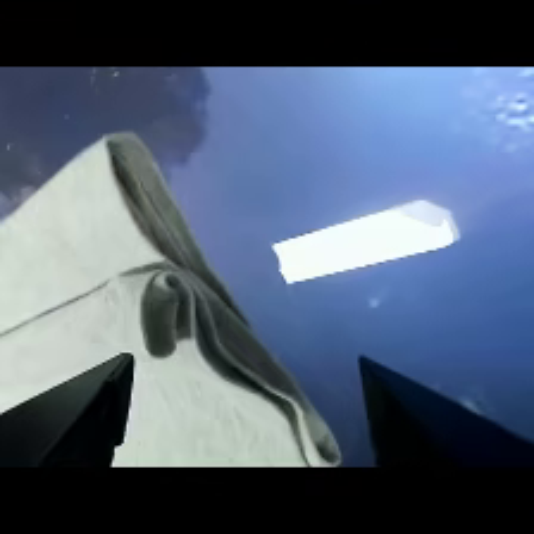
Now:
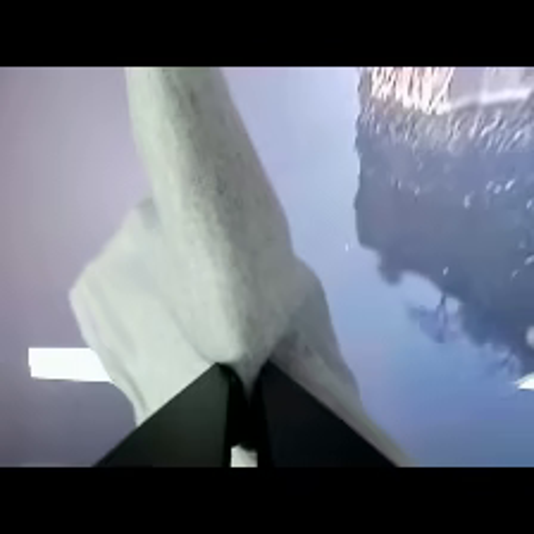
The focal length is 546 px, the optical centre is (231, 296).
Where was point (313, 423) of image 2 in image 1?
on the gripper
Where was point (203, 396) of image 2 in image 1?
on the gripper
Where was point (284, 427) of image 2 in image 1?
on the gripper
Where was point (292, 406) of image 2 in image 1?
on the gripper
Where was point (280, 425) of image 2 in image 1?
on the gripper
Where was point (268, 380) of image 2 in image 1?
on the gripper
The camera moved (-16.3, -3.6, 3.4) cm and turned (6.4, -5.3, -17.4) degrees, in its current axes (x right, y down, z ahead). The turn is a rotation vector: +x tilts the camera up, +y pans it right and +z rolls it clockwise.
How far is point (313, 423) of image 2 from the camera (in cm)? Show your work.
Same point in image 1: it moves with the camera, so can't triangulate
Estimated depth ≈ 11.5 cm
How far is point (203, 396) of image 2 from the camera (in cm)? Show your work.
Same point in image 1: it moves with the camera, so can't triangulate
Estimated depth ≈ 13.0 cm
